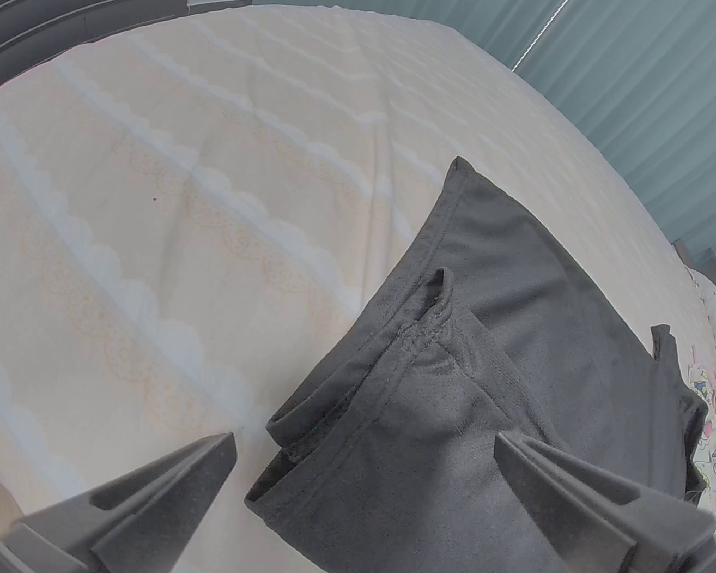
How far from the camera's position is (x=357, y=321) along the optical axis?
13.7cm

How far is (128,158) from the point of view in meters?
0.138

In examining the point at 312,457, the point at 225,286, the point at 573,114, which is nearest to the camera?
the point at 312,457

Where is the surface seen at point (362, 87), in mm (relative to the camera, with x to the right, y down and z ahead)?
(4, -211, 265)

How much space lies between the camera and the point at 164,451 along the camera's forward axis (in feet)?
0.281

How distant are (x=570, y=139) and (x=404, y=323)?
0.843 m

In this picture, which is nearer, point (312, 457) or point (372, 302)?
point (312, 457)

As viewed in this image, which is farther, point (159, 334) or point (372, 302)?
point (372, 302)

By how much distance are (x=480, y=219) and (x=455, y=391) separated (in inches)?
5.76

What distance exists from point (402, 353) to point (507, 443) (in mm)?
62

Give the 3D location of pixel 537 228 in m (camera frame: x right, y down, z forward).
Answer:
(0.174, -0.058, 0.245)

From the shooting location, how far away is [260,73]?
22.9 centimetres

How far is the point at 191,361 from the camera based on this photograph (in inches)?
4.15

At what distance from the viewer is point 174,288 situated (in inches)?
4.58

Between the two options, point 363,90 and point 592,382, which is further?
point 363,90

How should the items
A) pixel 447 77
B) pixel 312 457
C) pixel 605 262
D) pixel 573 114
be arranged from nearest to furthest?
pixel 312 457 → pixel 605 262 → pixel 447 77 → pixel 573 114

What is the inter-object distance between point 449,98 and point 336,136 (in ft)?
0.838

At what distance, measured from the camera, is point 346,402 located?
109 millimetres

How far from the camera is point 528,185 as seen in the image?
305 millimetres

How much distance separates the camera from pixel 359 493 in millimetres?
94

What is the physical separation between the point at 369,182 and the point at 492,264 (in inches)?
4.19

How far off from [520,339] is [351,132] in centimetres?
20.5

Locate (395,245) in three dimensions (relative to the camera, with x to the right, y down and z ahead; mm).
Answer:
(23, -25, 174)
